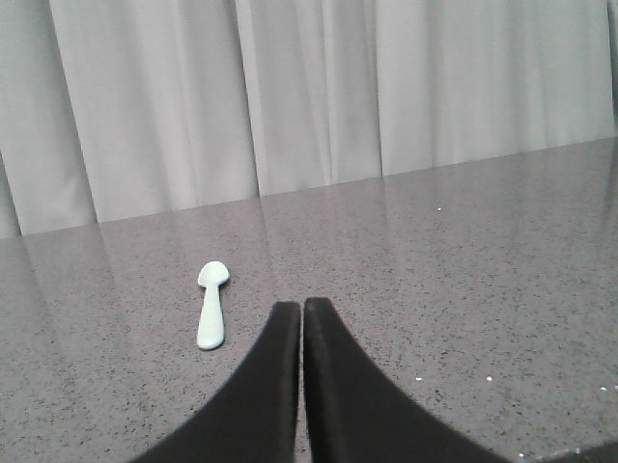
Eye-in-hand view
What is the depth gap between the gripper fingertips and the spoon seen at (213, 275), along the approach direction only? Answer: The approach depth from the fingertips to the spoon seen at (213, 275) is about 34.2 centimeters.
What is the lateral distance, with direction, from the gripper tips to the spoon seen at (213, 275)? Answer: The lateral offset of the spoon seen at (213, 275) from the gripper fingertips is 8.4 centimeters to the left.
